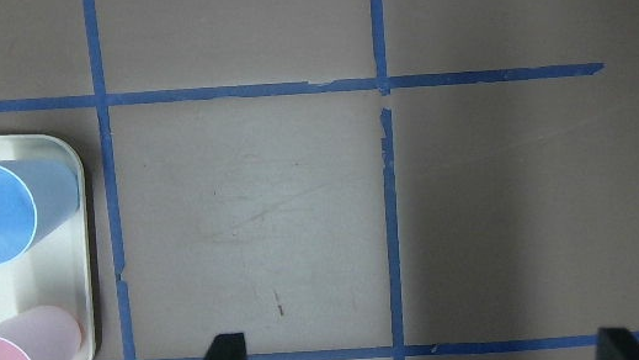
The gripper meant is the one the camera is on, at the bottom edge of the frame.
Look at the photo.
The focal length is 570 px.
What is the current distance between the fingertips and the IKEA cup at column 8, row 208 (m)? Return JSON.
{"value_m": 0.438}

